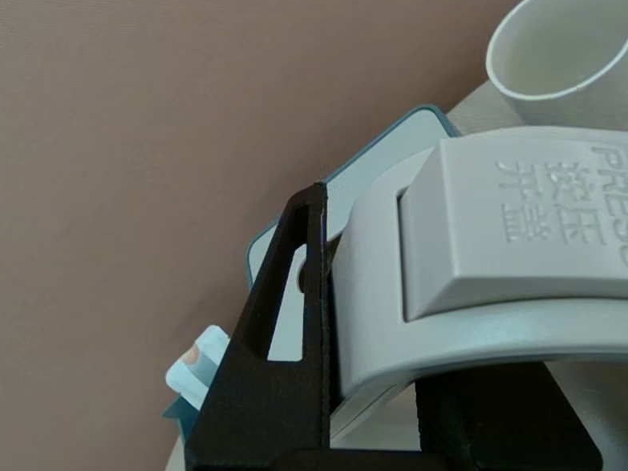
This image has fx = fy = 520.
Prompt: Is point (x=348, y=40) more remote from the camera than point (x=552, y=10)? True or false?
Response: true

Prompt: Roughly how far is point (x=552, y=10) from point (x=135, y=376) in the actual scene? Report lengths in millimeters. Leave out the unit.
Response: 441

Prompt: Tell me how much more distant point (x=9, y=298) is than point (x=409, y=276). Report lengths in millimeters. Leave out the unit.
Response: 301

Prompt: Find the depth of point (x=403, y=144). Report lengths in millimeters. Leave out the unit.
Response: 334

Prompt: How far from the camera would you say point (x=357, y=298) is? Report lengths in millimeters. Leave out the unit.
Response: 85

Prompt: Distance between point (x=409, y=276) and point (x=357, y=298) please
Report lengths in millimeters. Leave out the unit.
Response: 12

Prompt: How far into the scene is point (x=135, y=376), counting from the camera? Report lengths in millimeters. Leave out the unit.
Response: 486

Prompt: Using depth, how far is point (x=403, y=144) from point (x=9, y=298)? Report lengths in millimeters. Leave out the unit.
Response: 298

